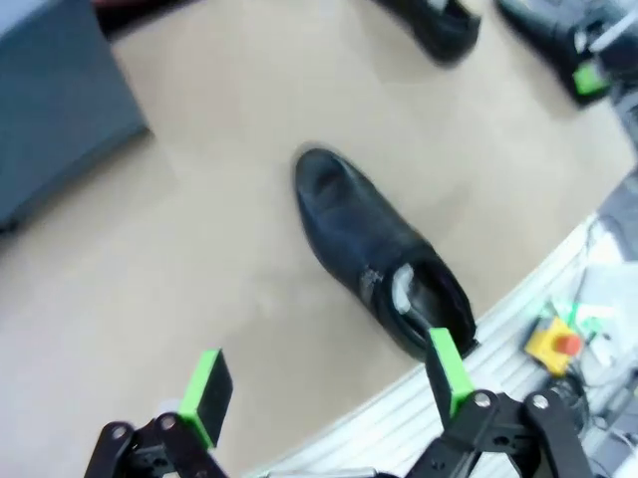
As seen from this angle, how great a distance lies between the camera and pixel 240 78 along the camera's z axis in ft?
1.370

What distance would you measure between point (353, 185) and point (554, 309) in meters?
0.474

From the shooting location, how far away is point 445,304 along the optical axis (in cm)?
33.2

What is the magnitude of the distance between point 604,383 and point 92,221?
3.088 feet

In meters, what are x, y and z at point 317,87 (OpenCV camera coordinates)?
(-0.005, -0.199, 0.428)

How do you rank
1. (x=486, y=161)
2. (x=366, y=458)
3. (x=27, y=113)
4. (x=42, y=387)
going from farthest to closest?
1. (x=366, y=458)
2. (x=486, y=161)
3. (x=42, y=387)
4. (x=27, y=113)

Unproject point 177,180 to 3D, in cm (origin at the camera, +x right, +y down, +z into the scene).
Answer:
(-16.4, -7.4, 38.8)

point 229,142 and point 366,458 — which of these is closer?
point 229,142

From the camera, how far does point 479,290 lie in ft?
1.356

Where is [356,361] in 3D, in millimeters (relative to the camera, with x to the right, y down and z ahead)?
(39, 129, 382)

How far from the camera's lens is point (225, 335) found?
36.9cm

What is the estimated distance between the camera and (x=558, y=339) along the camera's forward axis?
49.2 centimetres

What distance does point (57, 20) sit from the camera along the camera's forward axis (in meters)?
0.286

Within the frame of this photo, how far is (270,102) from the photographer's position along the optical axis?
0.417 metres

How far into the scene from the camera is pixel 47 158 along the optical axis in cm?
30.4

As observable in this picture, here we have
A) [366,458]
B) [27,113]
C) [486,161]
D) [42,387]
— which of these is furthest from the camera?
[366,458]

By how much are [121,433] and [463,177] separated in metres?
0.446

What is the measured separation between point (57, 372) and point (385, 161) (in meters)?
0.477

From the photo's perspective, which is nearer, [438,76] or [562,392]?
[438,76]

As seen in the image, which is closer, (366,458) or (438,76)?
(438,76)

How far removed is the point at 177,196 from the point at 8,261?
10.18 inches

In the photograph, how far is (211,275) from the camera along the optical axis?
1.236 ft

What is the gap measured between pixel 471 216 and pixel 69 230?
495 millimetres
